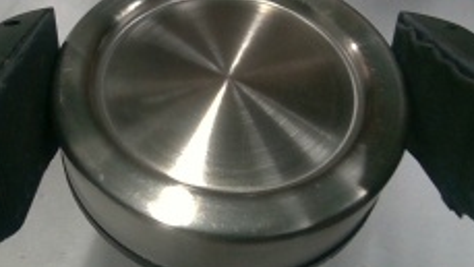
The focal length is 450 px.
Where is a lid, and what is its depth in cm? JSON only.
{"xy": [228, 112], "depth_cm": 8.8}
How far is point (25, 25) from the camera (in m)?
0.092
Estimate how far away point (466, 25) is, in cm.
19.3
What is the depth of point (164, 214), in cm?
7.5
